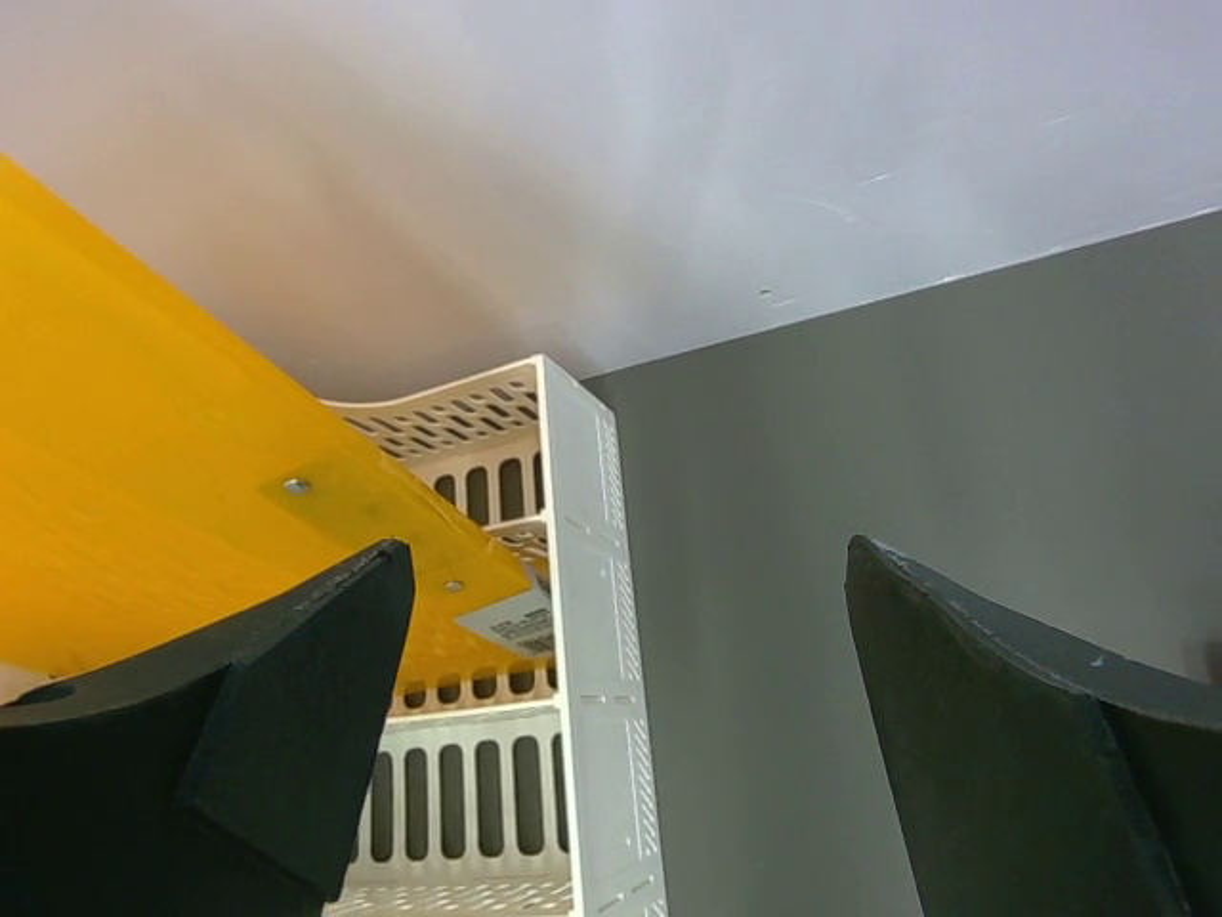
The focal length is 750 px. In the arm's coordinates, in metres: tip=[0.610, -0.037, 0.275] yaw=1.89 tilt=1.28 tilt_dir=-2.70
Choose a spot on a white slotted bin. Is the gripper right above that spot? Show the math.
White slotted bin: at (510, 807)
Going straight down, the gripper lands at: (817, 678)
Offset right in the picture ≈ -0.165 m
Offset up in the picture ≈ -0.060 m
Picture right, in the arm's axes = (cos(yaw), sin(yaw)) = (cos(1.89), sin(1.89)) = (-0.314, 0.949)
Picture up, in the arm's axes = (-sin(yaw), cos(yaw)) = (-0.949, -0.314)
Move = offset right · picture right + offset up · picture up = -0.165 · (-0.314, 0.949) + (-0.060) · (-0.949, -0.314) = (0.109, -0.138) m
Target = tip + move = (0.610, -0.037) + (0.109, -0.138) = (0.719, -0.175) m
Distance to move = √(0.109² + (-0.138)²) = 0.176 m
Lined up (within 0.02 m)? 0.176 ≥ 0.02, so no
